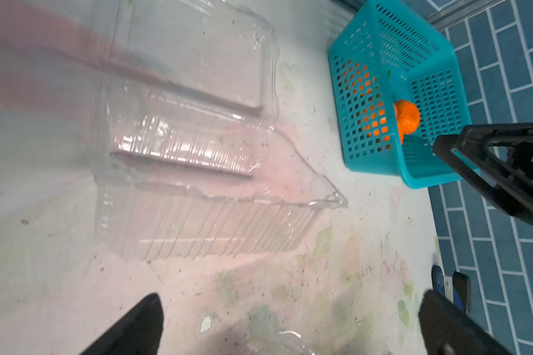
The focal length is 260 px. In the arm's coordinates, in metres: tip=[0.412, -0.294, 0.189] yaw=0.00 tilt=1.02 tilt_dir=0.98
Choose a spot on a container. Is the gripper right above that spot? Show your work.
Container: at (207, 183)
Going straight down, the gripper lands at: (150, 264)
Error right in the picture ≈ 0.041 m
Error up in the picture ≈ 0.067 m
Picture right, in the arm's axes = (cos(yaw), sin(yaw)) = (cos(0.00), sin(0.00)) = (1.000, 0.000)
Picture up, in the arm's axes = (-sin(yaw), cos(yaw)) = (0.000, 1.000)
Move = error right × picture right + error up × picture up = 0.041 × (1.000, 0.000) + 0.067 × (0.000, 1.000) = (0.041, 0.067) m
Target = tip + move = (0.412, -0.294) + (0.041, 0.067) = (0.453, -0.227) m
Length of the move = √(0.041² + 0.067²) = 0.079 m
Lined up (within 0.02 m)? 0.079 ≥ 0.02, so no
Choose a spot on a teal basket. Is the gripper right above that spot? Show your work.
Teal basket: at (382, 59)
Going straight down, the gripper lands at: (150, 264)
Error right in the picture ≈ 0.207 m
Error up in the picture ≈ 0.220 m
Picture right, in the arm's axes = (cos(yaw), sin(yaw)) = (cos(0.00), sin(0.00)) = (1.000, 0.000)
Picture up, in the arm's axes = (-sin(yaw), cos(yaw)) = (0.000, 1.000)
Move = error right × picture right + error up × picture up = 0.207 × (1.000, 0.000) + 0.220 × (0.000, 1.000) = (0.207, 0.220) m
Target = tip + move = (0.412, -0.294) + (0.207, 0.220) = (0.619, -0.074) m
Length of the move = √(0.207² + 0.220²) = 0.302 m
Lined up (within 0.02 m)? 0.302 ≥ 0.02, so no
